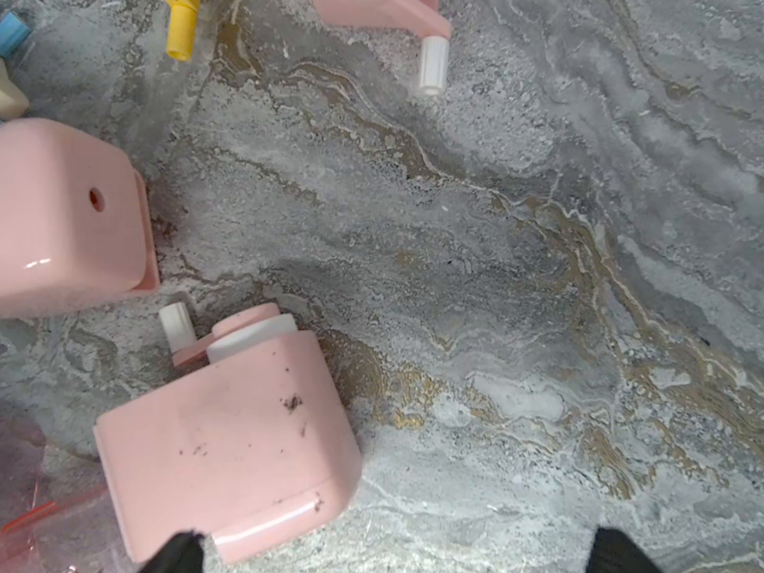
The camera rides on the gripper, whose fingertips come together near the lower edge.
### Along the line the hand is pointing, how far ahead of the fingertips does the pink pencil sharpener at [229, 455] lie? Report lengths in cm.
~6.9 cm.

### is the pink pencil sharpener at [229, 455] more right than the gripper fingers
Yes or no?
No.

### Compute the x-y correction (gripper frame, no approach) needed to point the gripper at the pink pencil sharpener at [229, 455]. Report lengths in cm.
6.0 cm to the left, then 4.6 cm down.

